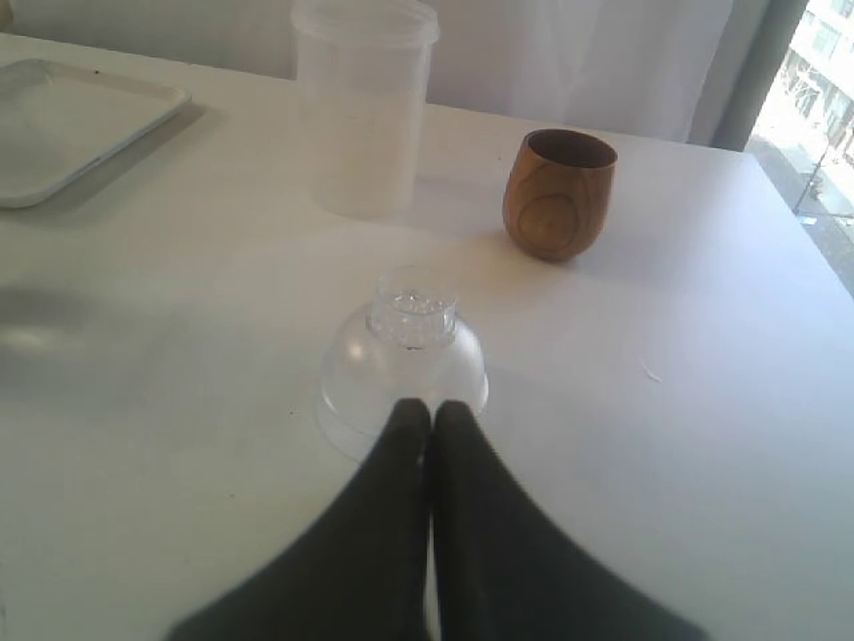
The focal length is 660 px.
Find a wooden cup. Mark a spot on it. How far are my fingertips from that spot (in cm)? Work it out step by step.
Where the fingertips would meet: at (434, 476), depth: about 12.0 cm
Wooden cup: at (562, 176), depth: about 43.6 cm
Ahead = object depth - fingertip depth = 43.6 - 12.0 = 31.6 cm
Right of the fingertips: about 8.9 cm
Down from the fingertips: about -10.9 cm
Distance = sqrt(ahead^2 + right^2 + down^2) = sqrt(31.6^2 + 8.9^2 + (-10.9)^2) = 34.6 cm
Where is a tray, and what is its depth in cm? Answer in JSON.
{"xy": [67, 116], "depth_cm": 59.2}
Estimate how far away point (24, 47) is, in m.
0.741
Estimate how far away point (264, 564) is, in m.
0.266
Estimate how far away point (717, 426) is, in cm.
36.2
